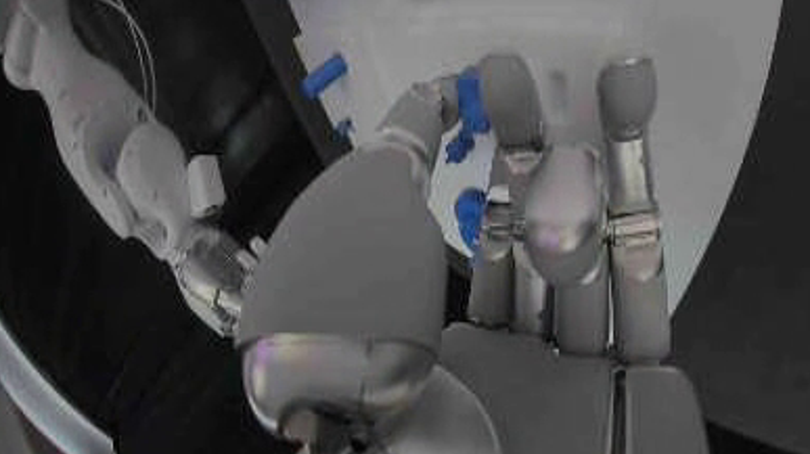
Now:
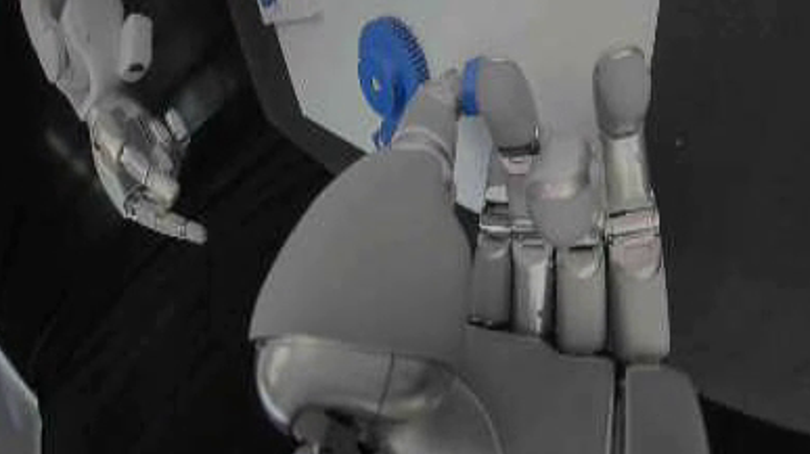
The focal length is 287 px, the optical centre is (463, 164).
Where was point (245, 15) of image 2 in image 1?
[297, 99]
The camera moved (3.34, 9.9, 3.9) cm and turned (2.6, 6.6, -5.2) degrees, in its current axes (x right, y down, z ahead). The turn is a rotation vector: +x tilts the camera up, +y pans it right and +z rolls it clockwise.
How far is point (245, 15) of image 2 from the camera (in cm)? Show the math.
Same point in image 1: (297, 99)
Lens distortion: too large to triangulate
Estimated depth: about 36.3 cm
